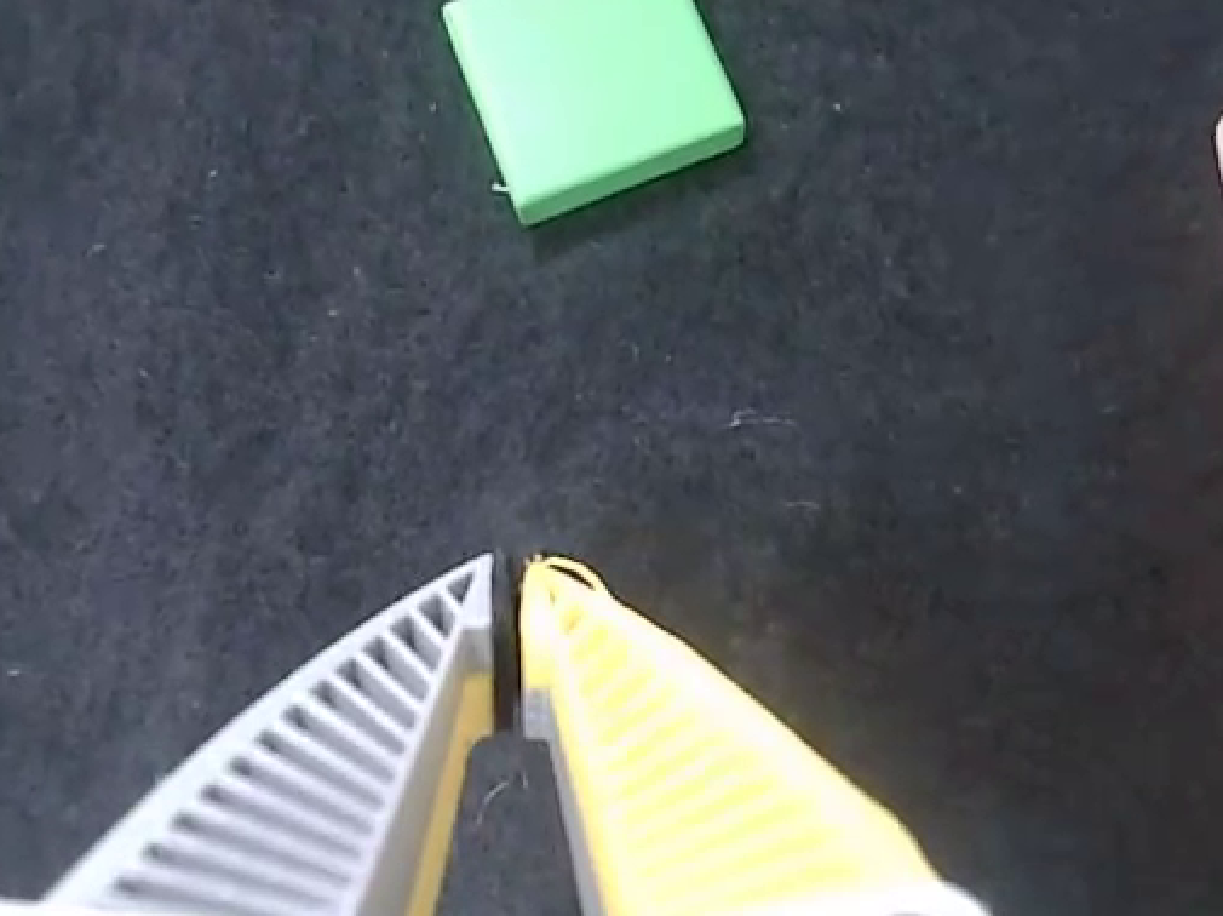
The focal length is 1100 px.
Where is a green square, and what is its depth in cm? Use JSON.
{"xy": [596, 73], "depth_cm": 15.8}
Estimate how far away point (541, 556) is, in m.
0.15
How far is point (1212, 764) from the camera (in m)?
0.14
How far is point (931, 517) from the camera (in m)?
0.15
